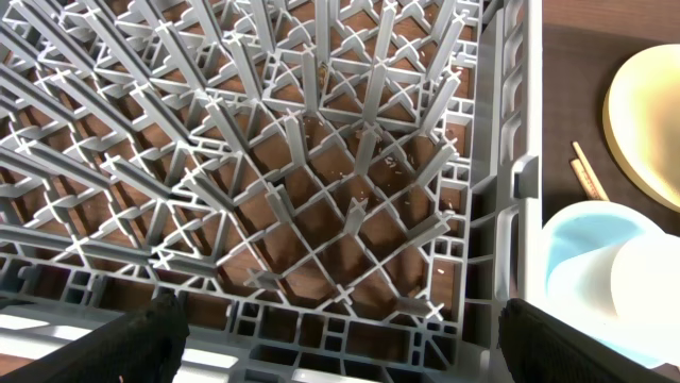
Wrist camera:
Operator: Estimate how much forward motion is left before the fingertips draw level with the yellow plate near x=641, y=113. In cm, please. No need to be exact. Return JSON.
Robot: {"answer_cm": 27}
